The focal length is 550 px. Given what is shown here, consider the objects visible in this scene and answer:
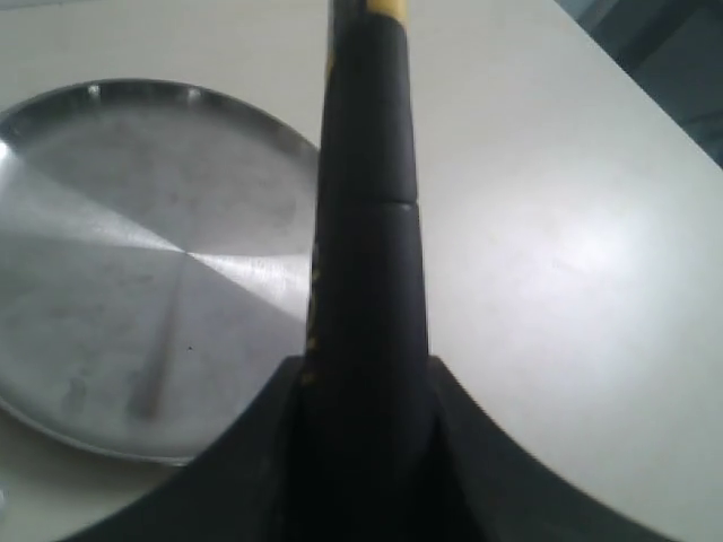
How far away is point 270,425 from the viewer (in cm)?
8.5

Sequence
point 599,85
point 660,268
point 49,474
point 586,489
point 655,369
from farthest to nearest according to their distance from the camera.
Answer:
1. point 599,85
2. point 660,268
3. point 655,369
4. point 586,489
5. point 49,474

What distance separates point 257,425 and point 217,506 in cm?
2.2

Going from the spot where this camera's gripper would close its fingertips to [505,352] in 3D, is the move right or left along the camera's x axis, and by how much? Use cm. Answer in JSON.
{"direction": "right", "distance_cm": 10.8}

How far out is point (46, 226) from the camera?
32.6cm

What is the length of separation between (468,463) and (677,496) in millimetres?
433

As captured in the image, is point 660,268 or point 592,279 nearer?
point 592,279

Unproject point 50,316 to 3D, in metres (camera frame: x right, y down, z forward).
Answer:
(-0.166, 0.038, 0.301)

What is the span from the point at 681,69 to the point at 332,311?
255.3cm

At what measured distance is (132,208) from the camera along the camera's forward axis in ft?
1.16

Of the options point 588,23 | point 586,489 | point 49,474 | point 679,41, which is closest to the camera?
point 49,474

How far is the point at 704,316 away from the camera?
54.9cm

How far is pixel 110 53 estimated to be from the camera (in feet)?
1.36

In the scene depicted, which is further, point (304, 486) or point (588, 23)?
point (588, 23)

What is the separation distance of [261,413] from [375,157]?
5.2 cm

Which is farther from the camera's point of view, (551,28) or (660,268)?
(551,28)

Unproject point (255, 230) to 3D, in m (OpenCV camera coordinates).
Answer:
(-0.071, -0.010, 0.380)

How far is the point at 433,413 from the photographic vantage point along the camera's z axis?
0.299 feet

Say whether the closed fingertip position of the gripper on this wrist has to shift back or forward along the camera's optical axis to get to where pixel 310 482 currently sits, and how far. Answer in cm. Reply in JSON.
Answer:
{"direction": "back", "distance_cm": 3.1}

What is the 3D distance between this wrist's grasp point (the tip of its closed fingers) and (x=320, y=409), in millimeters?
31

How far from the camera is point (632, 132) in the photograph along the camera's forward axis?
0.69 metres

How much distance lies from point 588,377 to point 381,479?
0.41 m

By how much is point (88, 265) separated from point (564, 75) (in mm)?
605

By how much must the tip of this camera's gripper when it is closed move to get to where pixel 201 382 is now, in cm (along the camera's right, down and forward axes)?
(-9.0, 4.4, 19.3)

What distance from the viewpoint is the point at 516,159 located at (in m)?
0.56

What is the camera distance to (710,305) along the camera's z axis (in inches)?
22.22

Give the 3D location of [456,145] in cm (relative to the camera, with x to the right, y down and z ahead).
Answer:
(9.3, -9.7, 53.3)
